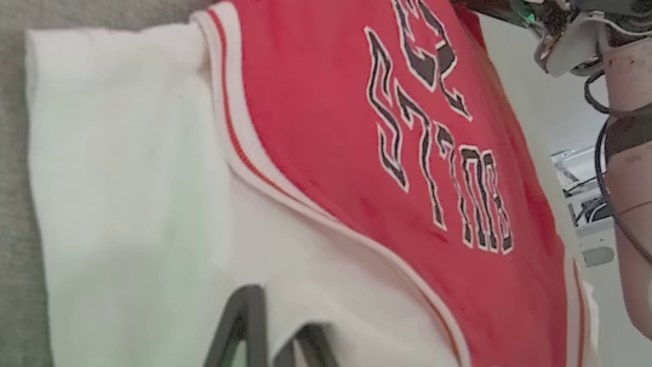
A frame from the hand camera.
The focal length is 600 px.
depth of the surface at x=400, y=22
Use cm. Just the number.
29.8
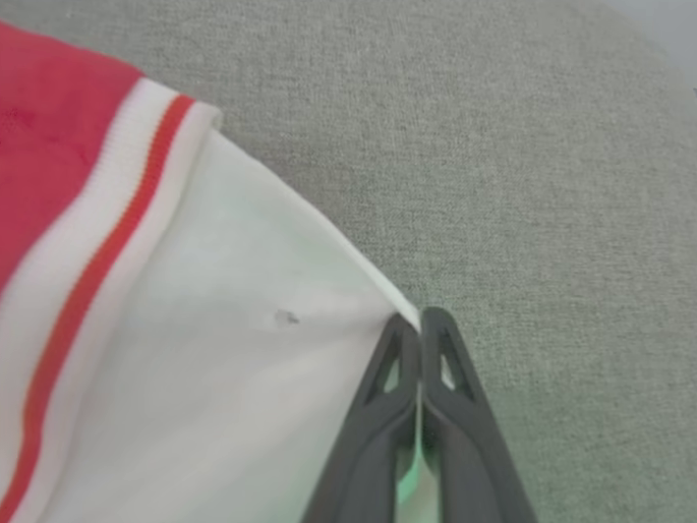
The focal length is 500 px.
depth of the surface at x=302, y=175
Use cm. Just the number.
17.0
